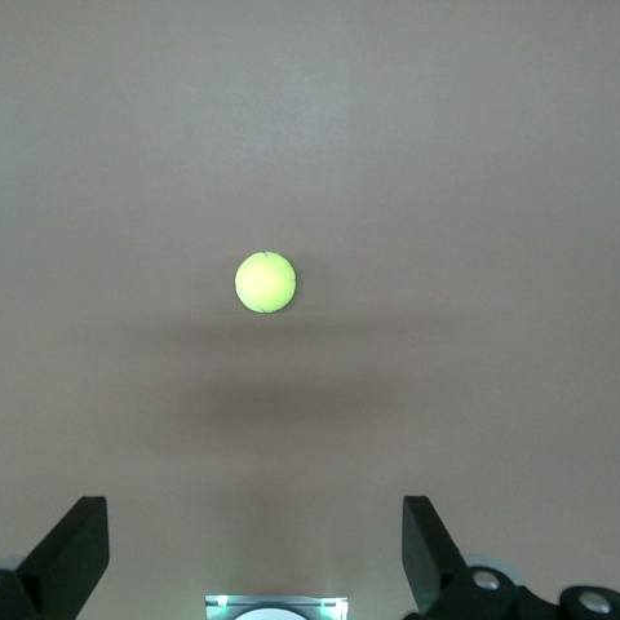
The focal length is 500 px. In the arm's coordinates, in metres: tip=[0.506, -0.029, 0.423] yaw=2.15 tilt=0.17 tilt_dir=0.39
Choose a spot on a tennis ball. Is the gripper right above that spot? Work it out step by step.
Tennis ball: at (265, 277)
Spot straight below the gripper: (289, 282)
Gap right in the image ≈ -0.025 m
Gap up in the image ≈ 0.008 m
Image right, in the arm's axes = (cos(yaw), sin(yaw)) = (cos(2.15), sin(2.15)) = (-0.547, 0.837)
Image up, in the arm's axes = (-sin(yaw), cos(yaw)) = (-0.837, -0.547)
Move = gap right * image right + gap up * image up = -0.025 * (-0.547, 0.837) + 0.008 * (-0.837, -0.547) = (0.007, -0.025) m
Goal = tip + move = (0.506, -0.029) + (0.007, -0.025) = (0.513, -0.054) m
Length of the move = sqrt(0.007^2 + (-0.025)^2) = 0.026 m
Lined up (within 0.02 m)? 0.026 >= 0.02, so no
